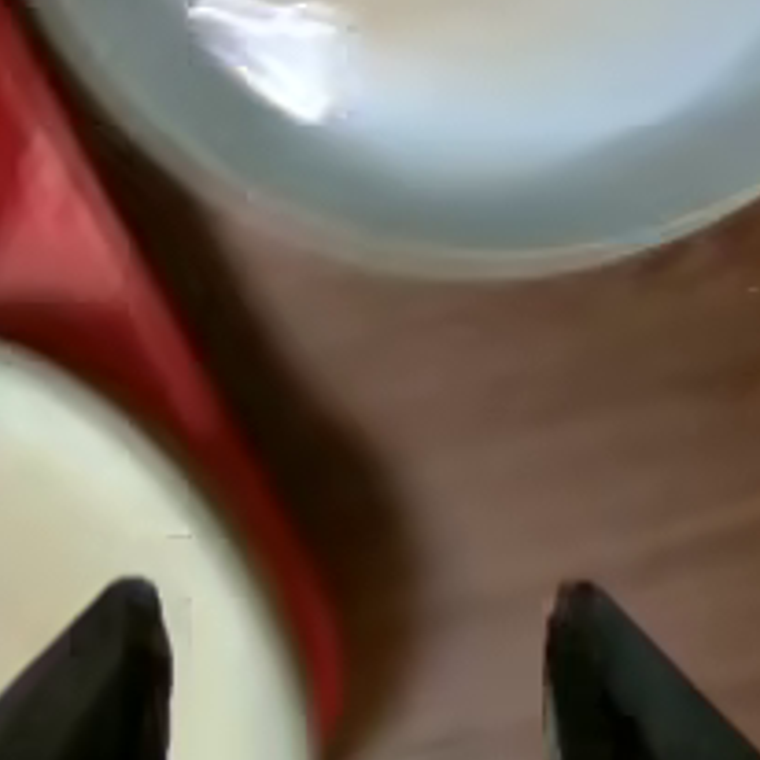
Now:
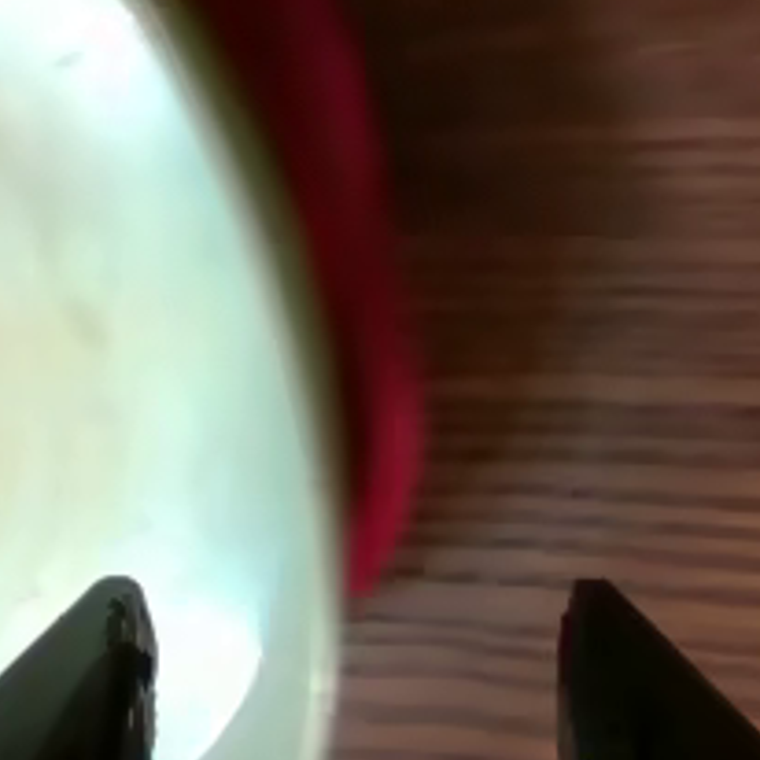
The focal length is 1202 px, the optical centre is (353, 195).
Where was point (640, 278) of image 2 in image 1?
[403, 539]
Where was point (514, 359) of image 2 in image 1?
[367, 591]
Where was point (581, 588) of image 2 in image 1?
on the gripper
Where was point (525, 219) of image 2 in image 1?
[348, 523]
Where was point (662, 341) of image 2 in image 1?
[423, 566]
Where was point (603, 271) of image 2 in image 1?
[387, 539]
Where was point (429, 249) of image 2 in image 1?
[314, 546]
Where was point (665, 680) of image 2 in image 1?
on the gripper
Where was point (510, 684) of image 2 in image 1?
out of view
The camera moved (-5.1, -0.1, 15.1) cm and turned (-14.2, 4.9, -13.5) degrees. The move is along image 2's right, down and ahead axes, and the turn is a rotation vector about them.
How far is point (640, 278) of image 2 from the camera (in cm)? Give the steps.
Same point in image 1: (403, 539)
Lens distortion: small
Corrected for the turn = (403, 539) rotated by (14.2, -4.9, 13.5) degrees = (256, 225)
Shift in x = 256 - 640 = -384 px
Pixels from centre = 256 - 353 = -97 px
Depth = (focal length · move right - pixels from centre · move ahead) / shift = (1202 · (-5.1) - (-97) · 15.1) / (-384) = (-6130.2 - (-1464.7)) / (-384) = -4665.5 / (-384) = 12.1 cm
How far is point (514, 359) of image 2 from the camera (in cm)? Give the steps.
Same point in image 1: (367, 591)
Lens distortion: small
Corrected for the turn = (367, 591) rotated by (14.2, -4.9, 13.5) degrees = (211, 264)
Shift in x = 211 - 514 = -303 px
Pixels from centre = 211 - 353 = -142 px
Depth = (focal length · move right - pixels from centre · move ahead) / shift = (1202 · (-5.1) - (-142) · 15.1) / (-303) = (-6130.2 - (-2144.2)) / (-303) = -3986 / (-303) = 13.2 cm
